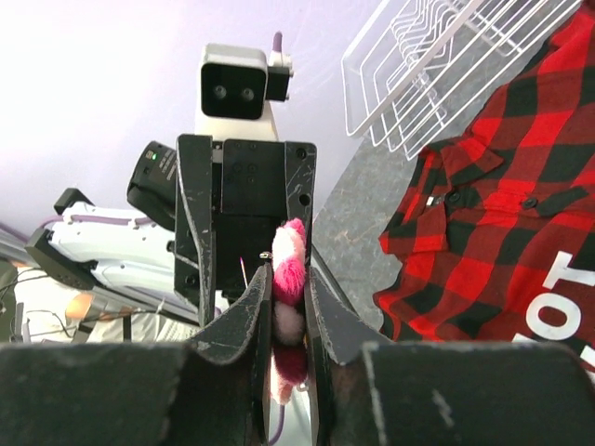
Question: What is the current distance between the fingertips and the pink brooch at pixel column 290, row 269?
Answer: 25 mm

